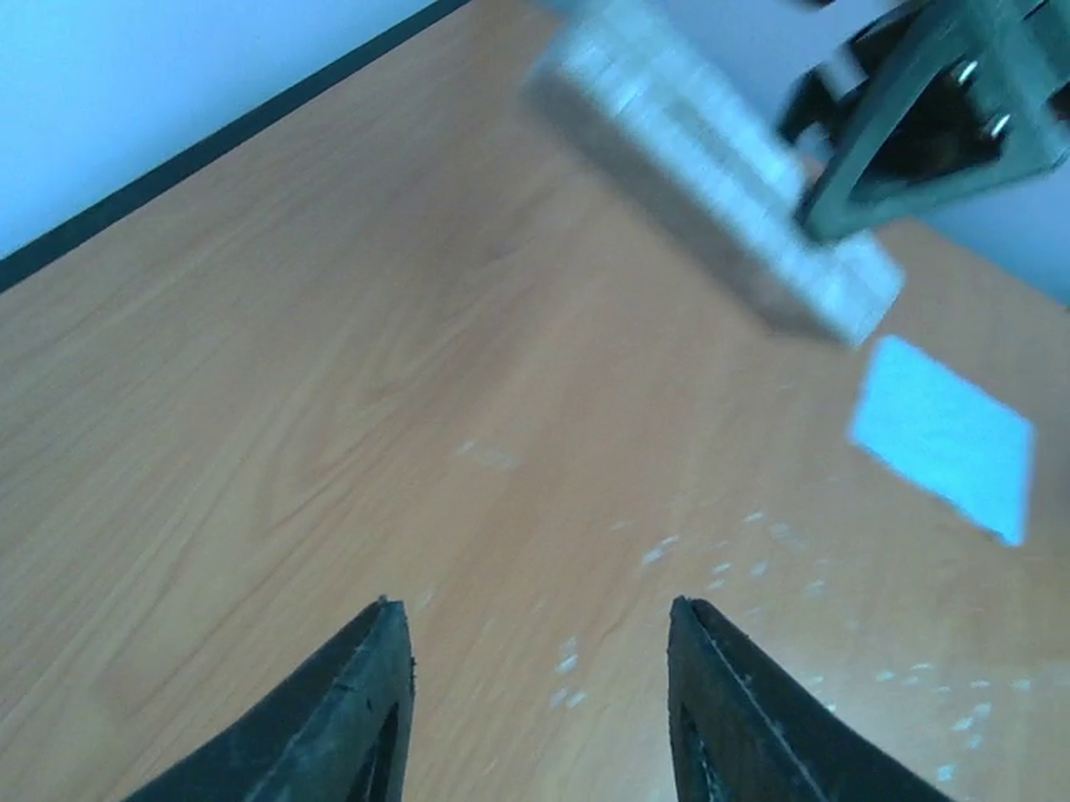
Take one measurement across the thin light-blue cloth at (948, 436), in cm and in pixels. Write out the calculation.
Real size ≈ 14.6 cm
Edge pixels: (865, 381), (1029, 490)
Size in pixels = √((1029 − 865)² + (490 − 381)²) = 197 px
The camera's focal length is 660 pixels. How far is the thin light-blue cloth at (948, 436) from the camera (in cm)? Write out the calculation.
Distance from the camera = focal length × real size / size in pixels = 660 × 14.6 / 197 = 48.9 cm
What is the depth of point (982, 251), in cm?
68.3
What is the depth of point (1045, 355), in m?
0.59
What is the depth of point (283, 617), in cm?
30.6
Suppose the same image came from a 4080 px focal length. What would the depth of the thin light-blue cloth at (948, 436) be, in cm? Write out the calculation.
Distance from the camera = focal length × real size / size in pixels = 4080 × 14.6 / 197 = 302.4 cm
